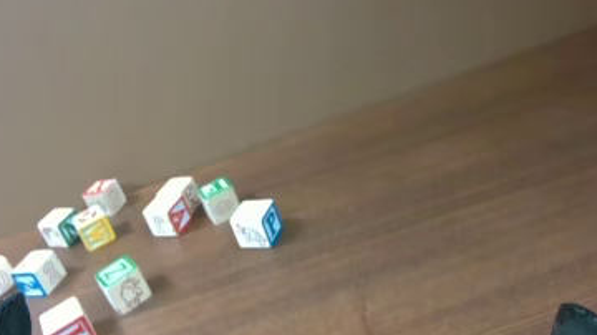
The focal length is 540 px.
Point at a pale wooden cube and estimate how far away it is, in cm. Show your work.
Pixel: (120, 279)
Edges: (111, 265), (138, 305)
Size in the image = √((138 - 111)² + (305 - 265)²) = 48 px
True size ≈ 3.9 cm
Depth = focal length · true size / size in the image = 540 · 3.9 / 48 = 43.9 cm
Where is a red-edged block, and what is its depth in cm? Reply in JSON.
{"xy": [68, 330], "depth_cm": 39.6}
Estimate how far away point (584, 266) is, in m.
0.34
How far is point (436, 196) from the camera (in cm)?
44.9
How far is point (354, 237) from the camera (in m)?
0.43
